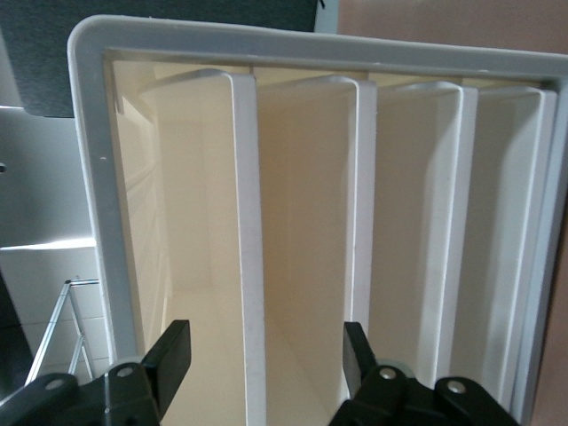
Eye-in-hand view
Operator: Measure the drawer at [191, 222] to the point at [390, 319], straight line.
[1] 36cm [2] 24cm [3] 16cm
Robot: [1]
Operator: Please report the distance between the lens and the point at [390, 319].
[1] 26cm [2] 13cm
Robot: [1]
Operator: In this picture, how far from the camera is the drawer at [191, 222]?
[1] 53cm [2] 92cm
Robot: [1]
